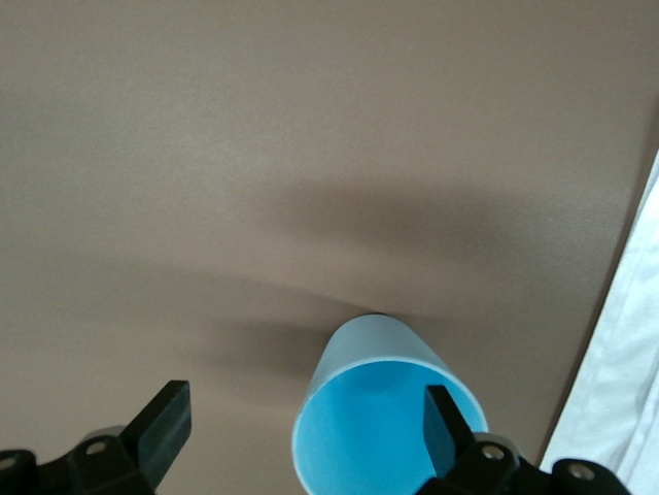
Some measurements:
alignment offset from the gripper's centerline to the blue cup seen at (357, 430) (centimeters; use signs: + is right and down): (2.3, 3.5)
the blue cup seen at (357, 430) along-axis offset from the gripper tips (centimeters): 4.0
